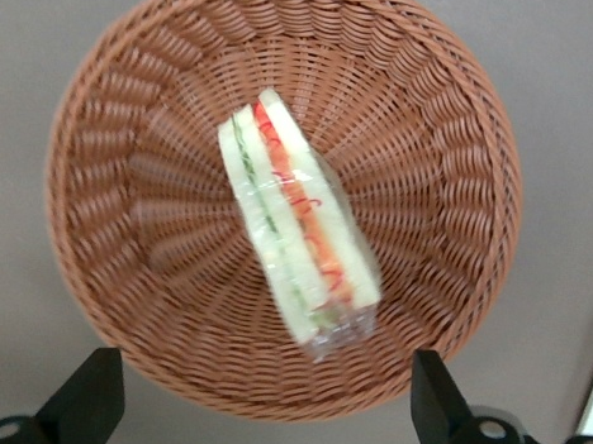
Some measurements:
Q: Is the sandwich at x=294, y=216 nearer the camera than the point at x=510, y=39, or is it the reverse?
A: sandwich at x=294, y=216
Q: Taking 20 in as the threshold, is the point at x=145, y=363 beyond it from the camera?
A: No
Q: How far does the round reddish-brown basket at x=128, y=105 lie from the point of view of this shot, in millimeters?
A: 316
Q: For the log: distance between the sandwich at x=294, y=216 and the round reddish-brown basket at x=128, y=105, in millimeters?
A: 141
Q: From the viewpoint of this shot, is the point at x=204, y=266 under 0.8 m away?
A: Yes
